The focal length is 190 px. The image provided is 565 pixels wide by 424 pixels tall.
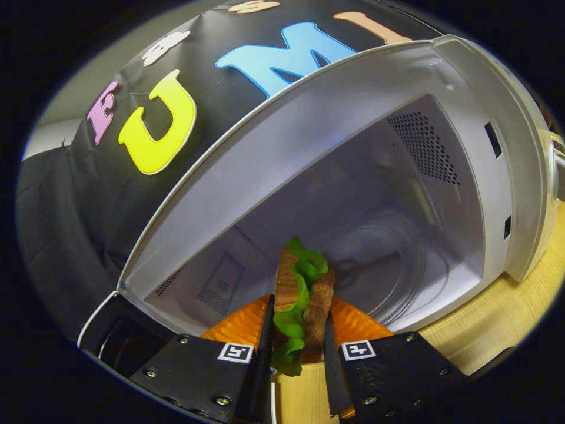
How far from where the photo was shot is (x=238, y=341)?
0.07 metres

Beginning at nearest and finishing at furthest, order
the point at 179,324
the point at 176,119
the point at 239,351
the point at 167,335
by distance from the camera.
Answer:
1. the point at 239,351
2. the point at 179,324
3. the point at 176,119
4. the point at 167,335

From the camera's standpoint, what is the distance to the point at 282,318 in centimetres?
9.2

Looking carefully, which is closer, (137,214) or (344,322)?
(344,322)

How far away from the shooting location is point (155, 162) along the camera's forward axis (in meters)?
0.44

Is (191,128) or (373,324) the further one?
(191,128)

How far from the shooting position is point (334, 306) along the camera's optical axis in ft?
0.35

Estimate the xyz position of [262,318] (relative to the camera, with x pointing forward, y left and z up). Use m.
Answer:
(0.095, 0.013, -0.071)

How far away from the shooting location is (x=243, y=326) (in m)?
0.09

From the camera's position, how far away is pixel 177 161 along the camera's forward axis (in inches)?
17.25

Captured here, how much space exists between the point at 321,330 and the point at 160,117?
625 millimetres

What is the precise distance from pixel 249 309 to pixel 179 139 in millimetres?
491

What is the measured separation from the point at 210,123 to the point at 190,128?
57 mm

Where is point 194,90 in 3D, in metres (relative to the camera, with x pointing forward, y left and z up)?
(0.371, 0.247, 0.374)

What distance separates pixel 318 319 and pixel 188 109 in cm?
54.8

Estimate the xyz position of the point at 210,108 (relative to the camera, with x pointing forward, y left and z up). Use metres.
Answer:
(0.387, 0.186, 0.297)

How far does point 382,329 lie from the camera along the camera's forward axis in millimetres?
73

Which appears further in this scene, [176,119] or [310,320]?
[176,119]

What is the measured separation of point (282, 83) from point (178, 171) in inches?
14.58

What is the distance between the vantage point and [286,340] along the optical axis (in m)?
0.09

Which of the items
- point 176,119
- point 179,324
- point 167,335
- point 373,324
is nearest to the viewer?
point 373,324

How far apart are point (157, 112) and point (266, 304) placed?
61.5cm

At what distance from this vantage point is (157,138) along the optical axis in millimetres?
416
